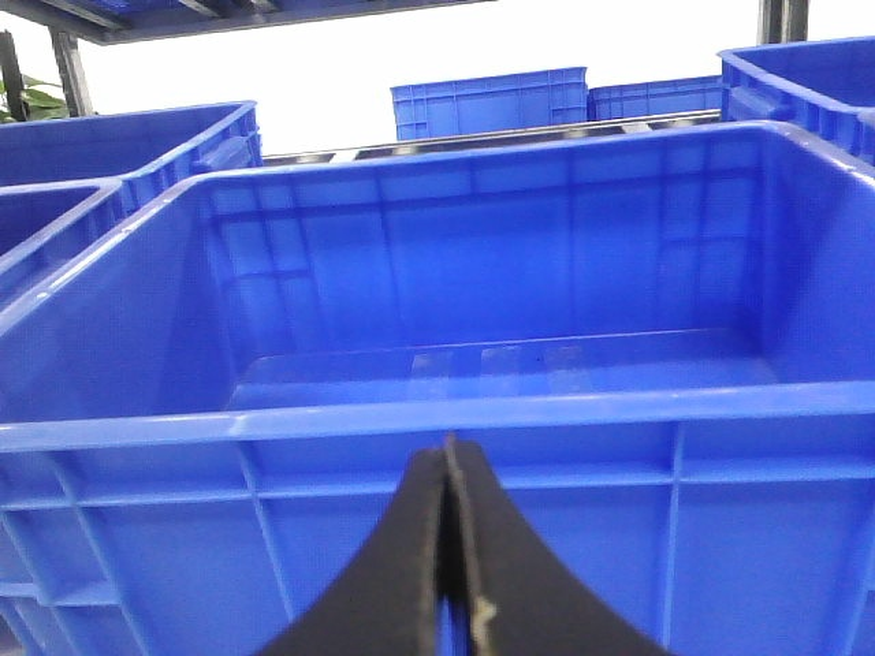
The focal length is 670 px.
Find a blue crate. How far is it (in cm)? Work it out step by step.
Pixel: (539, 99)
Endpoints: (395, 114), (585, 93)
Size in pixels = √((585 - 395)² + (114 - 93)²) = 191 px
True size ≈ 39.4 cm
Depth = focal length × true size / size in pixels = 670 × 39.4 / 191 = 138.2 cm
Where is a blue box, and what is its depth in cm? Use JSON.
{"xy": [666, 96], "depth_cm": 161.3}
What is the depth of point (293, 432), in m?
0.21
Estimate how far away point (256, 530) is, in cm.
23.3
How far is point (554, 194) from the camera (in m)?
0.48
